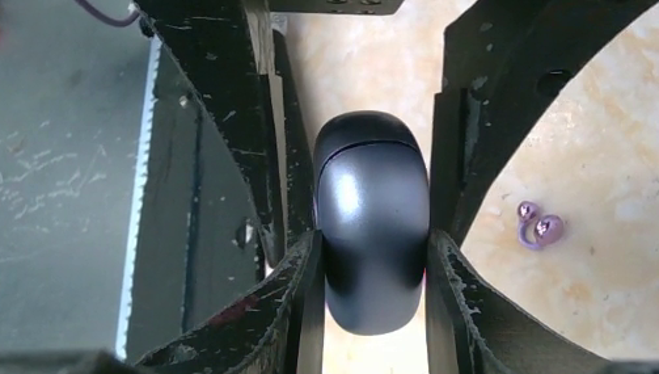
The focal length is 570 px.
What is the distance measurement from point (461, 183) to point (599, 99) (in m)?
0.232

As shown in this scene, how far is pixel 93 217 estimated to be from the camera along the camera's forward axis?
1.698 feet

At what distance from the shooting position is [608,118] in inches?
12.85

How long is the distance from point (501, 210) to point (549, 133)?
0.058 m

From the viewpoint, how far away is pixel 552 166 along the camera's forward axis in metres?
0.335

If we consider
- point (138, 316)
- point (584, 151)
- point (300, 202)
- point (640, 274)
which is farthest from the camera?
point (138, 316)

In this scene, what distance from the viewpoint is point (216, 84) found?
124mm

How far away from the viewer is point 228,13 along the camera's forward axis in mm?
105

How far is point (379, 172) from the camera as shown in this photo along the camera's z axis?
130 millimetres

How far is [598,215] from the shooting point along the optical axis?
0.312 meters

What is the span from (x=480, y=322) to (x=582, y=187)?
0.882 ft

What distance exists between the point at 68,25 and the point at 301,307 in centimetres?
64.7

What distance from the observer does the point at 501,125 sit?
0.133m

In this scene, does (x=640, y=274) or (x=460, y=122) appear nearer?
(x=460, y=122)

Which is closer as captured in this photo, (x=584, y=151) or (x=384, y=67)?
(x=584, y=151)

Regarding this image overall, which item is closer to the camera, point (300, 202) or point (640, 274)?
point (640, 274)

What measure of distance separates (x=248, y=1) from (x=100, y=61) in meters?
0.540

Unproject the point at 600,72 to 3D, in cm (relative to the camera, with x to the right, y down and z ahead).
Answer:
(17.1, -7.2, 33.8)

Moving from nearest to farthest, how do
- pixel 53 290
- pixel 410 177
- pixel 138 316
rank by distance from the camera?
pixel 410 177 → pixel 138 316 → pixel 53 290

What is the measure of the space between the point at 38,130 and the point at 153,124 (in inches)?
6.35

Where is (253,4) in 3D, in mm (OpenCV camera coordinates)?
(-15, -37, 116)

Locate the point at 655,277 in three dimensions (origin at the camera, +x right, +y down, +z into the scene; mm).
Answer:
(175, 49, 287)

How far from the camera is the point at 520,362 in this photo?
0.226 ft
